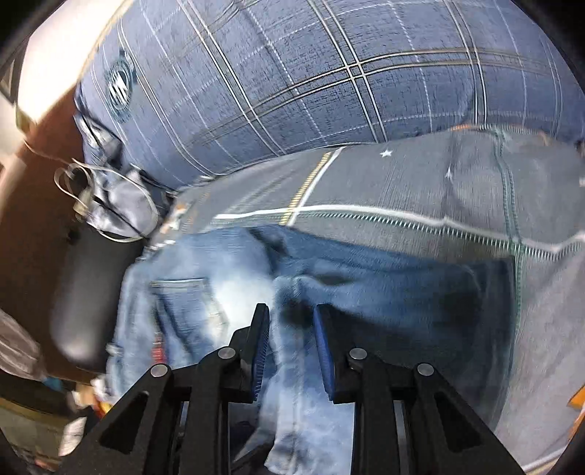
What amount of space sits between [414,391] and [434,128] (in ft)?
0.978

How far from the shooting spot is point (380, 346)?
0.322 feet

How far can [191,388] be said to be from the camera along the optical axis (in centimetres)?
5.6

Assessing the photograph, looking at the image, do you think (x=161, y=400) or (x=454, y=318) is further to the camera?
(x=454, y=318)

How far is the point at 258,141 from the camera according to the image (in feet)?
1.023

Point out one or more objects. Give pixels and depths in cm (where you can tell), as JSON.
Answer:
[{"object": "grey patterned bedsheet", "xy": [402, 183]}, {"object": "jeans", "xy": [366, 292], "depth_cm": 11.4}]

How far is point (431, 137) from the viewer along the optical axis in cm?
21.4

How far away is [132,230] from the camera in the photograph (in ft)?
1.264

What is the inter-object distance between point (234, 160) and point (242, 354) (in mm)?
347

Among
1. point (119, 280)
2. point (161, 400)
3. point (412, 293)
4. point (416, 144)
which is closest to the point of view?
point (161, 400)

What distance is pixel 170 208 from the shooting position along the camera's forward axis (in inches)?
16.94

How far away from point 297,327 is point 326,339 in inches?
1.51

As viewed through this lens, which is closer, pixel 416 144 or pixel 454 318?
pixel 454 318

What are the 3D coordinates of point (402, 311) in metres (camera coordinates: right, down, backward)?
(0.058, 0.031, -0.102)

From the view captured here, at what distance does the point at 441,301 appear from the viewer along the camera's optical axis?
0.097 m

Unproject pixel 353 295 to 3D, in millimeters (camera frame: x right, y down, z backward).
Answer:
(33, 24, -115)

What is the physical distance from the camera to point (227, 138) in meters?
0.313

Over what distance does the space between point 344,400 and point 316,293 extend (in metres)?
0.066
